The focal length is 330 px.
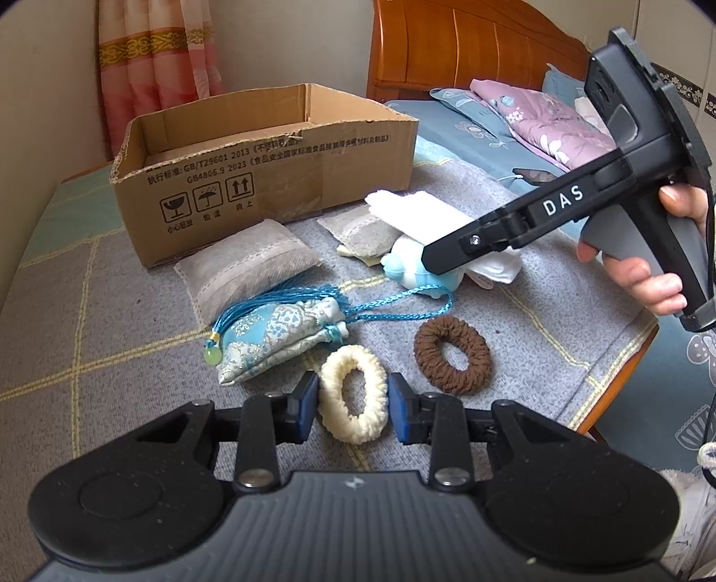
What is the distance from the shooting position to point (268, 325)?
16.2cm

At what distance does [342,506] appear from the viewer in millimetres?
53

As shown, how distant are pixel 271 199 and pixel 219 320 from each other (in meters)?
0.117

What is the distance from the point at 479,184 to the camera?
0.352 metres

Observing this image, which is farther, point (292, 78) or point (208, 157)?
point (292, 78)

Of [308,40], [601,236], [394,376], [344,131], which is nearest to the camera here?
[394,376]

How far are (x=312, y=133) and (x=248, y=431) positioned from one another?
0.214 meters

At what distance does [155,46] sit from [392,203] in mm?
807

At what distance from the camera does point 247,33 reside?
2.872ft

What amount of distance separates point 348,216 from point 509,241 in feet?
0.425

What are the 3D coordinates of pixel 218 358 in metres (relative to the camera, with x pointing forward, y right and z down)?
(0.159, -0.070, 0.029)

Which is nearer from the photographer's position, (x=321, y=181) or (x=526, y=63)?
(x=321, y=181)

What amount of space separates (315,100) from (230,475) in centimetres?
45.8

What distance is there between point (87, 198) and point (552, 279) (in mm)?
507

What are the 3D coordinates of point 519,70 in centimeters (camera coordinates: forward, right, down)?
(123.5, 82.4, -115.3)

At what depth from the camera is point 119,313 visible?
19.1 centimetres

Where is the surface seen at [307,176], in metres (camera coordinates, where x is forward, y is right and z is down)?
(0.248, -0.038, -0.097)

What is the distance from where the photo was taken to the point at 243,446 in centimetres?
7.1

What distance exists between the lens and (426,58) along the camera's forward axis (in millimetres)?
1055

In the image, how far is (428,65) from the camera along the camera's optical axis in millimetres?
1075

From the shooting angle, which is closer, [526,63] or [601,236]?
[601,236]

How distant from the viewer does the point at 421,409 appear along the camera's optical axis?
0.107 metres

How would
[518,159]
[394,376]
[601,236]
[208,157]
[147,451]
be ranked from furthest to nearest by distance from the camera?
[518,159] > [208,157] > [601,236] > [394,376] > [147,451]
